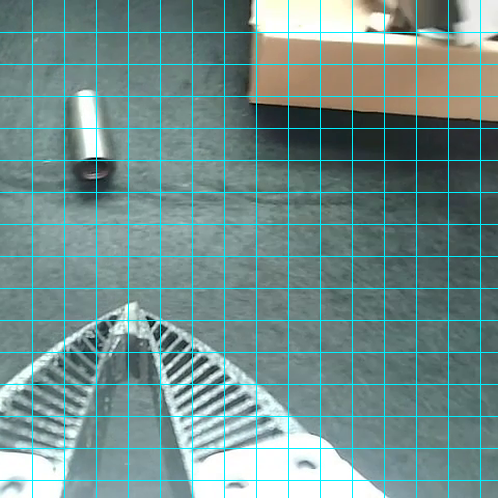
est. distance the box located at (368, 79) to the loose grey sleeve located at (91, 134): 11.0 cm
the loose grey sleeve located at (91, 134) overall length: 3.7 cm
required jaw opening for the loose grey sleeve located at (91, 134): 1.6 cm
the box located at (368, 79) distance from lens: 18.4 cm
